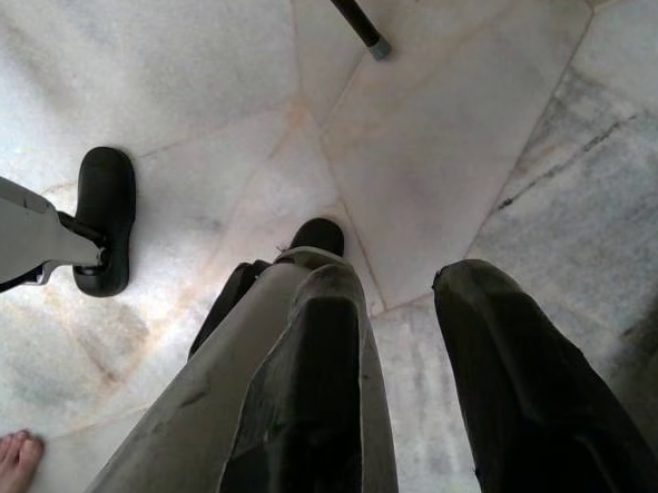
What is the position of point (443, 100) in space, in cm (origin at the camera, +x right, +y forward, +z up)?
(15.2, 58.7, 19.4)

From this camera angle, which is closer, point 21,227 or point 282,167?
point 21,227

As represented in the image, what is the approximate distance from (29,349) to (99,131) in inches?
12.86

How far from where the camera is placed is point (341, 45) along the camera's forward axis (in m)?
0.573

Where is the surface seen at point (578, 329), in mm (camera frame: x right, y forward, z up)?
(352, 629, -118)

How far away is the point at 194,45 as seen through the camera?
56.7 centimetres

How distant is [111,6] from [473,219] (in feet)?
1.783

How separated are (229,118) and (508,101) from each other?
369mm

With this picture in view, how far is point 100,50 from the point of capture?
22.26 inches

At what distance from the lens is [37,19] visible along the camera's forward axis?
1.832 ft

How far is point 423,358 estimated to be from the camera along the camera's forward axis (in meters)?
0.633

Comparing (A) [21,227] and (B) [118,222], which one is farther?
(B) [118,222]

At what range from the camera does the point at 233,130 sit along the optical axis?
585mm

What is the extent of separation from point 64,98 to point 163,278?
10.43 inches

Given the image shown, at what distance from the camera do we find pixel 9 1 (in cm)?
55.5

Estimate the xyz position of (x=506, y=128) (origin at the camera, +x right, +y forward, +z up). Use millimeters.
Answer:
(237, 593, 158)

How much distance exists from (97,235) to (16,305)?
0.613ft

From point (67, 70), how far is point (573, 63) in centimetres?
66.1

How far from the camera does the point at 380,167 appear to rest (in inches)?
23.56

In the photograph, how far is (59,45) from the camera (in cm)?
56.3
